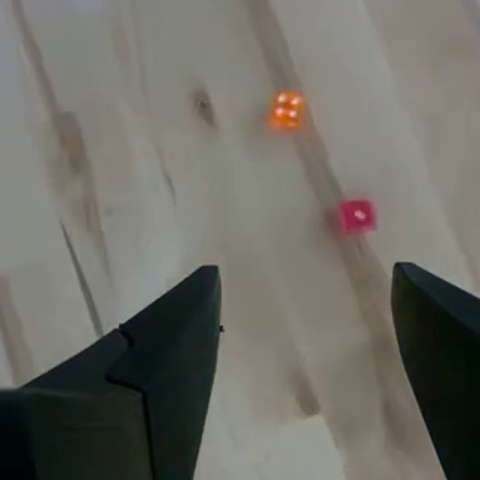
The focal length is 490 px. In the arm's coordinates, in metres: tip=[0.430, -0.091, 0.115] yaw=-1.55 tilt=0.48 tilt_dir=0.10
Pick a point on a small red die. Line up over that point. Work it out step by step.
Small red die: at (357, 210)
Where the gripper would land: (306, 280)
Error right in the image ≈ 0.024 m
Error up in the image ≈ 0.032 m
Image right, in the arm's axes = (cos(yaw), sin(yaw)) = (cos(-1.55), sin(-1.55)) = (0.021, -1.000)
Image up, in the arm's axes = (-sin(yaw), cos(yaw)) = (1.000, 0.021)
Move = error right * image right + error up * image up = 0.024 * (0.021, -1.000) + 0.032 * (1.000, 0.021) = (0.033, -0.023) m
Goal = tip + move = (0.430, -0.091) + (0.033, -0.023) = (0.463, -0.114) m
Length of the move = sqrt(0.033^2 + (-0.023)^2) = 0.040 m
Lined up before moving (within 0.02 m)? 0.040 >= 0.02, so no
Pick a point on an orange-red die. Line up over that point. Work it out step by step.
Orange-red die: at (289, 107)
Where the gripper would land: (306, 280)
Error right in the image ≈ -0.007 m
Error up in the image ≈ 0.079 m
Image right, in the arm's axes = (cos(yaw), sin(yaw)) = (cos(-1.55), sin(-1.55)) = (0.021, -1.000)
Image up, in the arm's axes = (-sin(yaw), cos(yaw)) = (1.000, 0.021)
Move = error right * image right + error up * image up = -0.007 * (0.021, -1.000) + 0.079 * (1.000, 0.021) = (0.079, 0.009) m
Goal = tip + move = (0.430, -0.091) + (0.079, 0.009) = (0.509, -0.082) m
Length of the move = sqrt(0.079^2 + 0.009^2) = 0.080 m
Lined up before moving (within 0.02 m)? 0.080 >= 0.02, so no
